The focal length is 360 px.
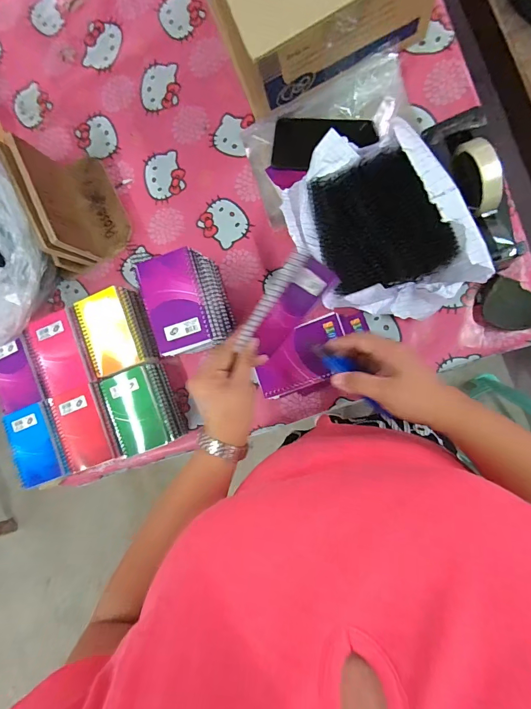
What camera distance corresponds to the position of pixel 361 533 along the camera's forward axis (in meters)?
0.221

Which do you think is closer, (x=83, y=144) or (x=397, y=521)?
(x=397, y=521)

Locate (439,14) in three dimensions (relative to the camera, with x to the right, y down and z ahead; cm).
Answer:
(25.8, -50.3, 53.4)

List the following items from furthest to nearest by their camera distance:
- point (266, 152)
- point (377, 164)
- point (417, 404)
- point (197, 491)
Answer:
1. point (266, 152)
2. point (377, 164)
3. point (197, 491)
4. point (417, 404)

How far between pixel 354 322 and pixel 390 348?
0.510 feet

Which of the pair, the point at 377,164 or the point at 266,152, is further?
the point at 266,152

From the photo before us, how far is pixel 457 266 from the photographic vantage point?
19.80 inches

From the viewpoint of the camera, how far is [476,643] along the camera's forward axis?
162mm

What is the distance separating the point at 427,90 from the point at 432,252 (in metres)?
0.261

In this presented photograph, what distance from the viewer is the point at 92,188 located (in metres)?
0.635

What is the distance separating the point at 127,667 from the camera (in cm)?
20.1

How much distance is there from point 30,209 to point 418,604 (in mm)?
646

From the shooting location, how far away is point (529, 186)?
2.930ft

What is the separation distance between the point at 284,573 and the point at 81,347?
51.6 cm

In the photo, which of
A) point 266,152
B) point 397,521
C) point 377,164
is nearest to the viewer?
point 397,521

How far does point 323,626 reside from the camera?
0.602 ft

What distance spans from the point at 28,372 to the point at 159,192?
0.390 meters

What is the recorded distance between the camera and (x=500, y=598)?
176 millimetres

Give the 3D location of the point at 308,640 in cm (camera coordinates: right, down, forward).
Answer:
(2.1, 14.3, 18.0)

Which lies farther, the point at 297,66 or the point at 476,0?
the point at 476,0

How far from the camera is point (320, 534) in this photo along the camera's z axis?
0.226 metres

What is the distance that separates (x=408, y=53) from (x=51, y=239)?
1.946 ft

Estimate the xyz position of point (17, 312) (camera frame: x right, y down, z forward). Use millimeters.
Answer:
(-371, -63, 539)
